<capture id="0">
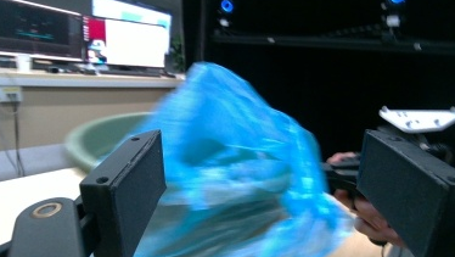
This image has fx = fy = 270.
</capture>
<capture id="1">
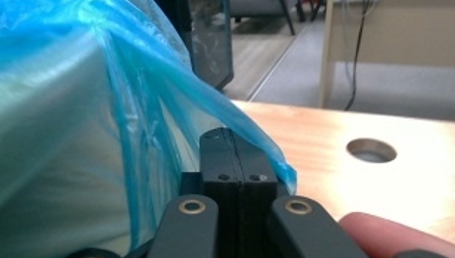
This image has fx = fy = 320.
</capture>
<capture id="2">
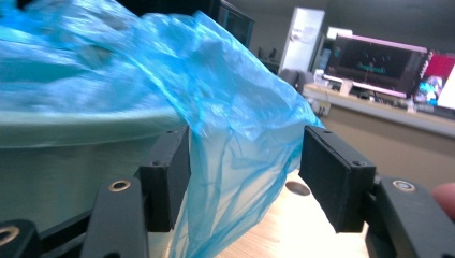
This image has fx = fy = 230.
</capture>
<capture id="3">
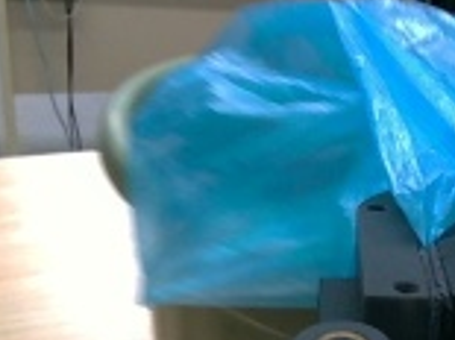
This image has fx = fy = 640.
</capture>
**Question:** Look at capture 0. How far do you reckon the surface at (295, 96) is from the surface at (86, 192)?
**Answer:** It's about 4.7 ft.

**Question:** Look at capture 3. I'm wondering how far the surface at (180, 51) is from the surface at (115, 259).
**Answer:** Best guess: 4.7 ft.

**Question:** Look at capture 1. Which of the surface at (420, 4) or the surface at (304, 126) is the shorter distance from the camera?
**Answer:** It's the surface at (304, 126).

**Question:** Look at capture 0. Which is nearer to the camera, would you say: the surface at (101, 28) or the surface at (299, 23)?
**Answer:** The nearer one is the surface at (299, 23).

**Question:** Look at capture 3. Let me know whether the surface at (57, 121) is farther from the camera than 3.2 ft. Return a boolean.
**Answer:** True

